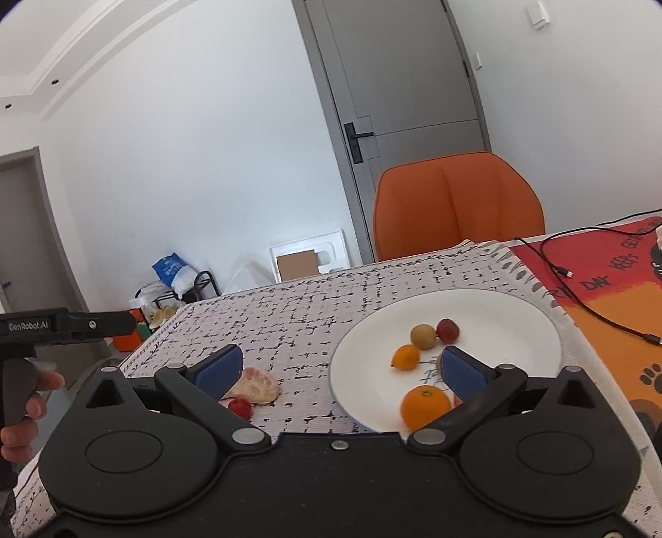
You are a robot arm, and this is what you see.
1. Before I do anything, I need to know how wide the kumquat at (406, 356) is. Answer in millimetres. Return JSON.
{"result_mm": 28}
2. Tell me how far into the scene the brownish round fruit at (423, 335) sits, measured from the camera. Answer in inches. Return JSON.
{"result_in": 11.6}
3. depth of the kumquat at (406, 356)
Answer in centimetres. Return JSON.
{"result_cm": 27.6}
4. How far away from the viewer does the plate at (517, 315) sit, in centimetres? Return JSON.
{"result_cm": 26.7}
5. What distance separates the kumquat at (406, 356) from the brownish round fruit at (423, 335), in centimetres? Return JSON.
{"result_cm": 3.3}
